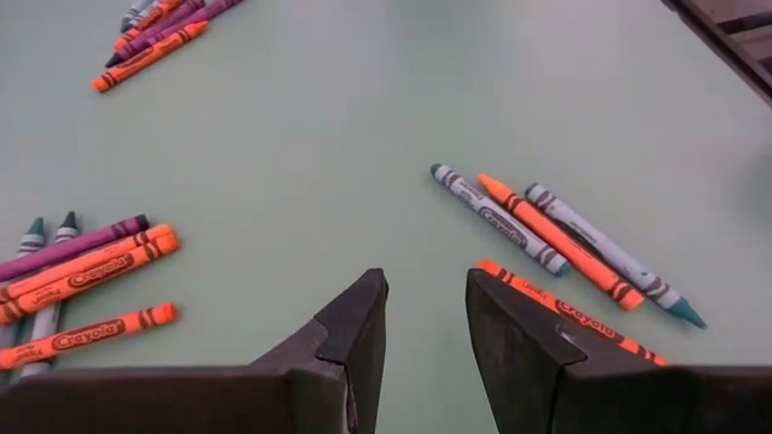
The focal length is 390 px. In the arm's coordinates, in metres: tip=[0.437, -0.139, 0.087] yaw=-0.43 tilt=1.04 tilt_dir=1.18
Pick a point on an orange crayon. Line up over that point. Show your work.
Orange crayon: pixel (44, 349)
Going straight down, the gripper lands at: (426, 371)
Offset right in the image ≈ -0.167 m
Offset up in the image ≈ 0.008 m
Image right, in the arm's axes = (cos(yaw), sin(yaw)) = (cos(-0.43), sin(-0.43)) = (0.909, -0.417)
Image up, in the arm's axes = (-sin(yaw), cos(yaw)) = (0.417, 0.909)
Move = offset right × image right + offset up × image up = -0.167 × (0.909, -0.417) + 0.008 × (0.417, 0.909) = (-0.148, 0.077) m
Target = tip + move = (0.437, -0.139) + (-0.148, 0.077) = (0.289, -0.062) m
Length of the move = √((-0.148)² + 0.077²) = 0.167 m
Lined up before the move (within 0.02 m)? 0.167 ≥ 0.02, so no
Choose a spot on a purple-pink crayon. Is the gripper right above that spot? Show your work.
Purple-pink crayon: pixel (68, 248)
Going straight down, the gripper lands at: (426, 371)
Offset right in the image ≈ -0.177 m
Offset up in the image ≈ 0.057 m
Image right, in the arm's axes = (cos(yaw), sin(yaw)) = (cos(-0.43), sin(-0.43)) = (0.909, -0.417)
Image up, in the arm's axes = (-sin(yaw), cos(yaw)) = (0.417, 0.909)
Move = offset right × image right + offset up × image up = -0.177 × (0.909, -0.417) + 0.057 × (0.417, 0.909) = (-0.137, 0.126) m
Target = tip + move = (0.437, -0.139) + (-0.137, 0.126) = (0.300, -0.013) m
Length of the move = √((-0.137)² + 0.126²) = 0.186 m
Lined up (within 0.02 m)? 0.186 ≥ 0.02, so no
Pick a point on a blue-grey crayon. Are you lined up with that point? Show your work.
Blue-grey crayon: pixel (465, 192)
Going straight down, the gripper lands at: (426, 371)
Offset right in the image ≈ 0.024 m
Offset up in the image ≈ 0.084 m
Image right, in the arm's axes = (cos(yaw), sin(yaw)) = (cos(-0.43), sin(-0.43)) = (0.909, -0.417)
Image up, in the arm's axes = (-sin(yaw), cos(yaw)) = (0.417, 0.909)
Move = offset right × image right + offset up × image up = 0.024 × (0.909, -0.417) + 0.084 × (0.417, 0.909) = (0.057, 0.066) m
Target = tip + move = (0.437, -0.139) + (0.057, 0.066) = (0.494, -0.073) m
Length of the move = √(0.057² + 0.066²) = 0.087 m
Lined up (within 0.02 m)? 0.087 ≥ 0.02, so no
